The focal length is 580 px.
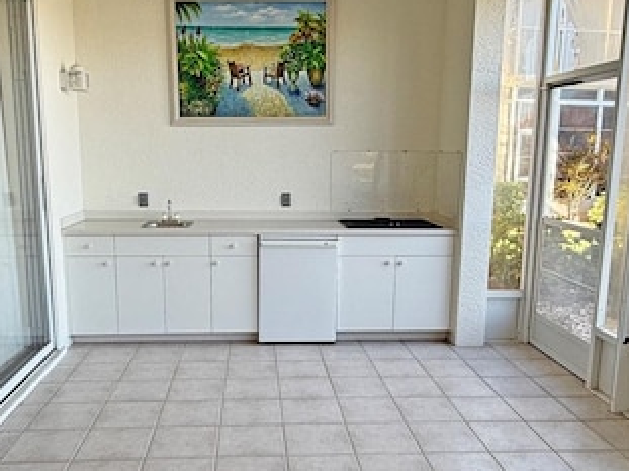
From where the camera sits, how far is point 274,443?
267 cm

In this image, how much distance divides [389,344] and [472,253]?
0.87 meters

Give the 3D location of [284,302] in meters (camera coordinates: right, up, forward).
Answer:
(-0.22, -0.48, 4.04)

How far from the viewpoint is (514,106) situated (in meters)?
4.10

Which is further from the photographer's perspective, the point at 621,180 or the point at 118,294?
the point at 118,294

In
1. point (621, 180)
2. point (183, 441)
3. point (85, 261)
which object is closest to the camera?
point (183, 441)

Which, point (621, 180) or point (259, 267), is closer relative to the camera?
point (621, 180)

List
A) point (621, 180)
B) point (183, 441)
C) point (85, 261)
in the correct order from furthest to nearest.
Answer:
point (85, 261)
point (621, 180)
point (183, 441)

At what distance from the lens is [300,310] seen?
4055 millimetres

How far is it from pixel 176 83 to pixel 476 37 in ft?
6.99

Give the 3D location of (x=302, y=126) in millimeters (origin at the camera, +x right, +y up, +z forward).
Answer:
(-99, 822, 4467)

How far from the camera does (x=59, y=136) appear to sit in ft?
12.8

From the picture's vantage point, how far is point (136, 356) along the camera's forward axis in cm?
382

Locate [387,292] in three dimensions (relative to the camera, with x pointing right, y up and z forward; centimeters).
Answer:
(51, -41, 414)

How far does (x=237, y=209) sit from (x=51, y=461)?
2432mm

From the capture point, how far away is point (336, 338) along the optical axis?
4.18m

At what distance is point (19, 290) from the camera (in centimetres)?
332

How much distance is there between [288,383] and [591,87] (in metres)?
2.54

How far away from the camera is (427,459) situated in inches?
101

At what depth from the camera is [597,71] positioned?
344 cm

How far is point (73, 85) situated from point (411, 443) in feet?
10.3

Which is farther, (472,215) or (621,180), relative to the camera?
(472,215)

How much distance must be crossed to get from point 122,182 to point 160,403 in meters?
1.96
